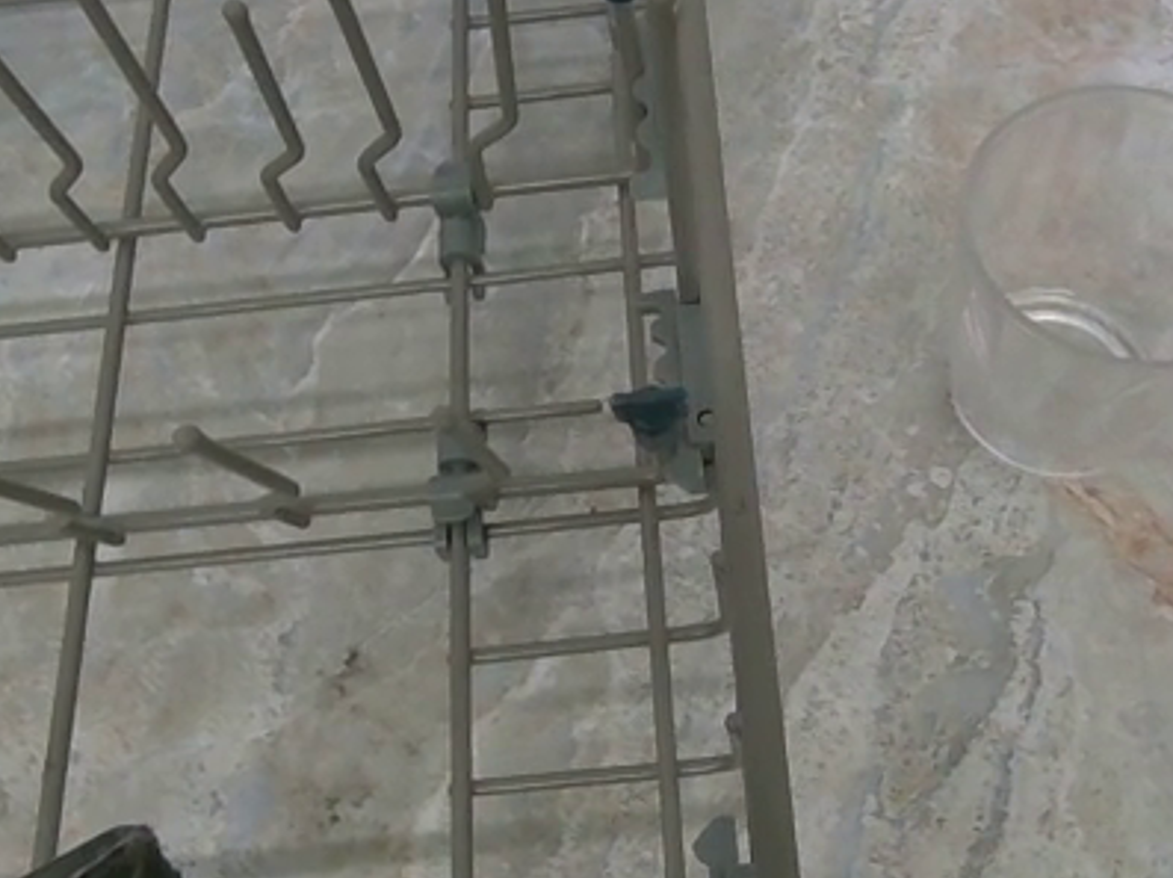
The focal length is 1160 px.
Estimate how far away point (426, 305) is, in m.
0.33
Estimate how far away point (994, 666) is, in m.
0.28
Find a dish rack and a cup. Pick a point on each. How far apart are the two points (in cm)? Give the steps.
Dish rack: at (113, 93), depth ≈ 37.2 cm
Cup: at (1130, 258), depth ≈ 31.8 cm
Offset across the image ≈ 31.6 cm
Depth offset = 37.2 - 31.8 = 5.4 cm
Distance = sqrt(offset across the image^2 + depth offset^2) = sqrt(31.6^2 + 5.4^2) = 32.1 cm
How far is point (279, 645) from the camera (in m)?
0.29
